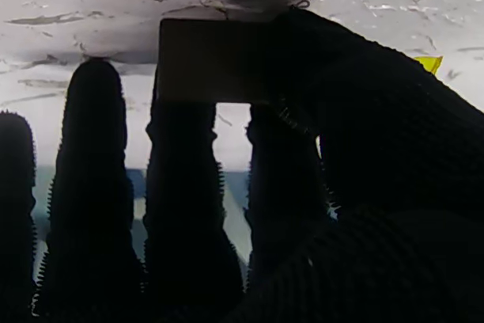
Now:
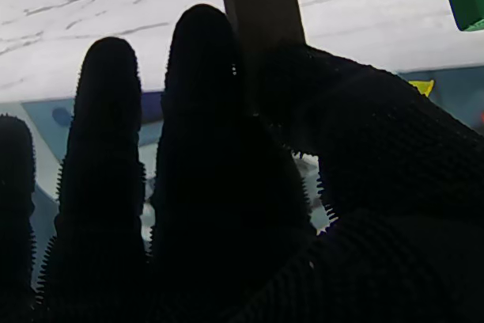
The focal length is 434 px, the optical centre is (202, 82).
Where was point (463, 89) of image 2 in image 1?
out of view
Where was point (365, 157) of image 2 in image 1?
on the gripper
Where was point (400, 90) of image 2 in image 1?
on the gripper
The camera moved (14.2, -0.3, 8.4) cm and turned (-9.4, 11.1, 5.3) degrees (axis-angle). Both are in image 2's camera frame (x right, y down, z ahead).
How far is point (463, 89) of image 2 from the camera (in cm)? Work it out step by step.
Same point in image 1: out of view, so can't triangulate
Estimated depth ≈ 81.7 cm
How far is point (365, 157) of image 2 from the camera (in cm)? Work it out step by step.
Same point in image 1: it moves with the camera, so can't triangulate
Estimated depth ≈ 6.7 cm
